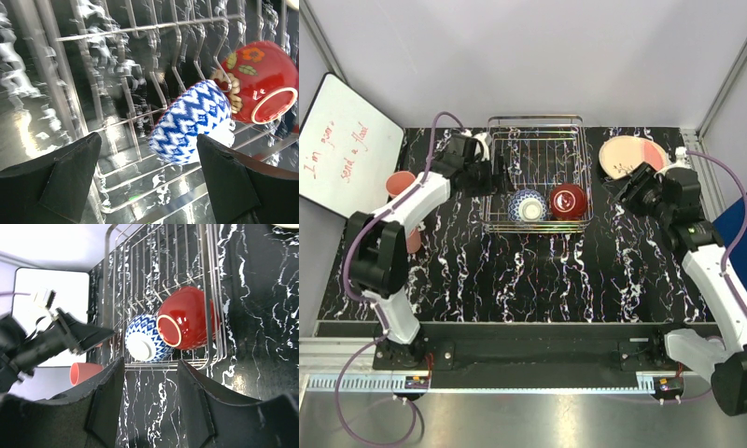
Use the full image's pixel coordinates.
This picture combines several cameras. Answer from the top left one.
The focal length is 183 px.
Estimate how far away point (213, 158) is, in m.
0.11
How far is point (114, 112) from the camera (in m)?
0.26
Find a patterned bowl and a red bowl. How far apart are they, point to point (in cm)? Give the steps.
Patterned bowl: pixel (191, 122), depth ≈ 17.5 cm
Red bowl: pixel (261, 81), depth ≈ 20.7 cm
Offset across the image ≈ 9.9 cm
Depth offset = 20.7 - 17.5 = 3.2 cm
Straight-line distance = sqrt(offset across the image^2 + depth offset^2) = sqrt(9.9^2 + 3.2^2) = 10.4 cm
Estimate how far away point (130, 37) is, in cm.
24.6
